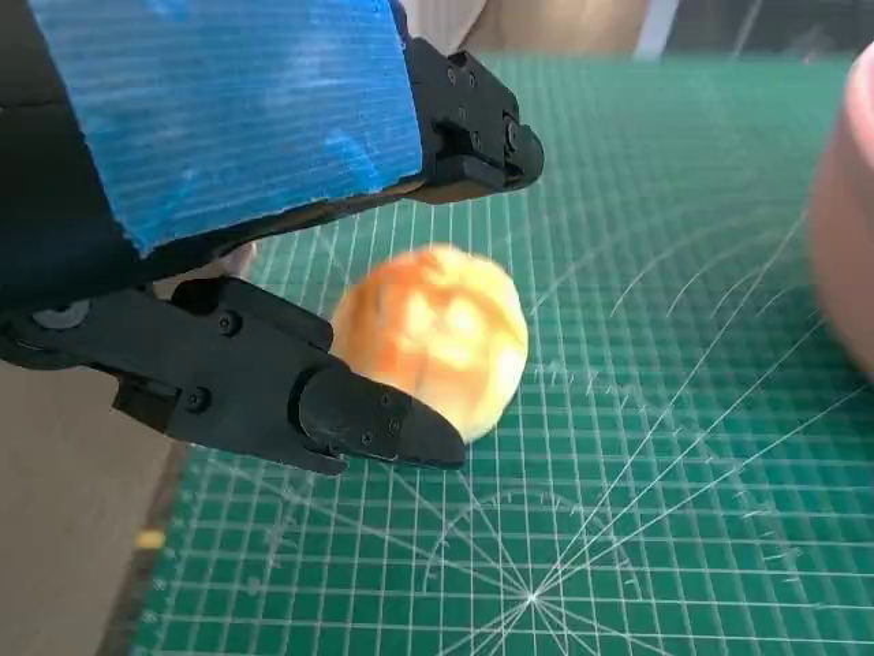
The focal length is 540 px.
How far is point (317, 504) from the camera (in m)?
0.185
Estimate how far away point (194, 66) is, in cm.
5.3
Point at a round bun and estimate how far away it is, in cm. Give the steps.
Position in the image: (432, 327)
Edge pixels: (364, 278), (520, 377)
Size in the image = sqrt((520 - 364)**2 + (377 - 278)**2) = 185 px
Actual size ~ 6.4 cm
Depth = focal length * actual size / size in the image = 540 * 6.4 / 185 = 18.7 cm
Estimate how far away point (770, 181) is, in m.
0.278
